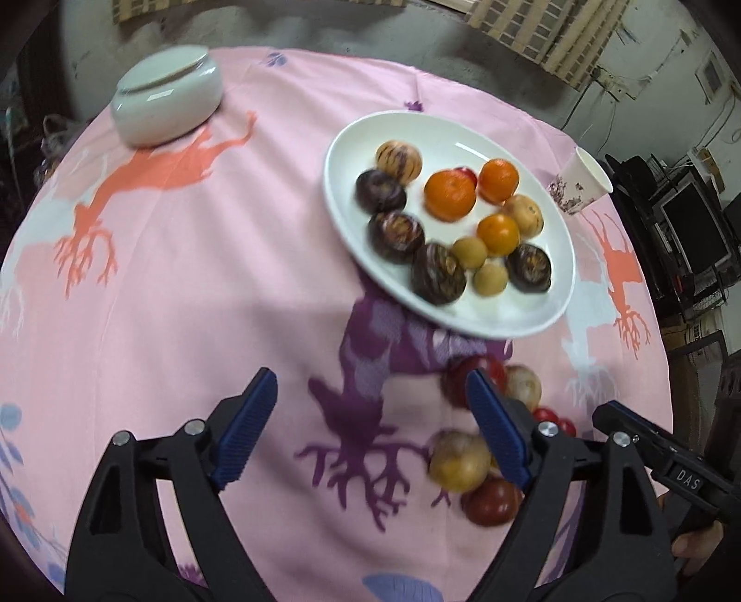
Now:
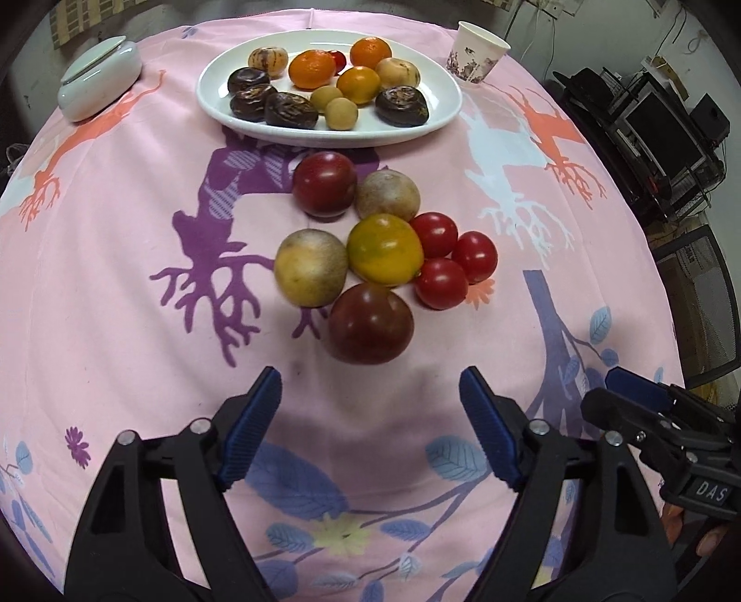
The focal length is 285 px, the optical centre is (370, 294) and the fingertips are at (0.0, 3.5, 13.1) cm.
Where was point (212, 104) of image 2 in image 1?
[343, 221]
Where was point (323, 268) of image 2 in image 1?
[479, 474]
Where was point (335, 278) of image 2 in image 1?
[483, 478]
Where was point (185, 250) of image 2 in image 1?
[330, 425]
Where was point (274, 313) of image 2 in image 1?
[420, 490]
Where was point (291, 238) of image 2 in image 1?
[454, 446]
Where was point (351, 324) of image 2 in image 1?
[487, 508]
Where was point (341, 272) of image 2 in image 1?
[486, 472]
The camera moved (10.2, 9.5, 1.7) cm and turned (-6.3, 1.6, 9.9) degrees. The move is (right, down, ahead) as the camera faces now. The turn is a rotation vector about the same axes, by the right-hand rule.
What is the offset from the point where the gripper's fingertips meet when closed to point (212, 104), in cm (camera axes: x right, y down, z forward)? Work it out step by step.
In image 1: (343, 221)
Lens distortion: too large to triangulate
Estimated depth: about 17.5 cm
Right of the camera: about -13.5 cm
Down from the camera: about -16.3 cm
From the fingertips = (right, down, depth) - fingertips = (-13.5, -16.3, 17.5) - (0.0, 3.5, 13.1) = (-13.5, -19.8, 4.4) cm
Would the fingertips close on that exact spot? no
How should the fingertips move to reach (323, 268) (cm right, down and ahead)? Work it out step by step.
In image 1: (479, 474)
Lens distortion: too large to triangulate
Estimated depth: about 13.6 cm
Right of the camera = (x - centre x) * depth / focal length = (323 - 370) * 13.6 / 285 = -2.2 cm
Down from the camera = (y - centre y) * depth / focal length = (268 - 294) * 13.6 / 285 = -1.2 cm
From the fingertips = (right, down, depth) - fingertips = (-2.2, -1.2, 13.6) - (0.0, 3.5, 13.1) = (-2.2, -4.7, 0.5) cm
Would the fingertips close on that exact spot? no
